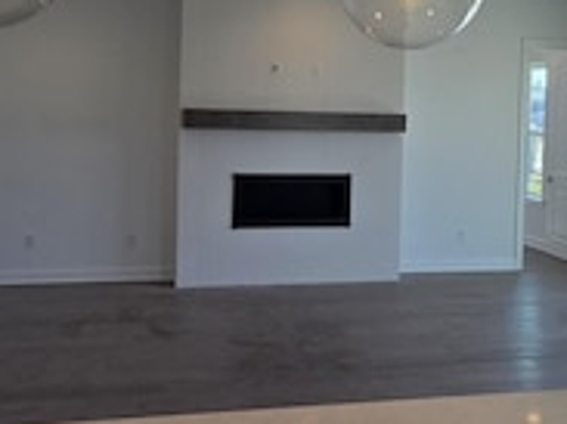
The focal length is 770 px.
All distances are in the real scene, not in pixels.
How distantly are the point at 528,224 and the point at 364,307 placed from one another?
3.70m

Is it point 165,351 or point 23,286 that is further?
point 23,286

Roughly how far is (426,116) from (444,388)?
147 inches

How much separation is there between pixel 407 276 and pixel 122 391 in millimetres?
3700

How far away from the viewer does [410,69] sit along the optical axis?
7.58 m

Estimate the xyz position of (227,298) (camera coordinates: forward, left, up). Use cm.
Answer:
(663, 43, -69)

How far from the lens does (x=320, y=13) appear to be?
22.8 feet

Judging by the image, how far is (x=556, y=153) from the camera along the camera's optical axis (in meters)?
8.53

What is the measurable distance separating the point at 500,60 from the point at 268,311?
3.60 meters

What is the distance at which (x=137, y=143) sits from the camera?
7150mm

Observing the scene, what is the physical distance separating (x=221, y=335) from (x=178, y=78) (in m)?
2.56

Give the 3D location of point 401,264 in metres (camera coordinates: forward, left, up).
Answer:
(7.73, -1.20, -0.50)

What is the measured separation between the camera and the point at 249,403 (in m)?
4.34

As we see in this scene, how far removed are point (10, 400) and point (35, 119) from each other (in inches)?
127

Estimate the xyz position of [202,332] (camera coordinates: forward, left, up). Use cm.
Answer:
(566, 54, -83)

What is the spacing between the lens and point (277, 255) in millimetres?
7133

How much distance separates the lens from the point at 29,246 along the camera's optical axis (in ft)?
23.3

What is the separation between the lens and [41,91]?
691 centimetres

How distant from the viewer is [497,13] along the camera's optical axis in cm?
759

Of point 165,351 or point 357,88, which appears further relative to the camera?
point 357,88
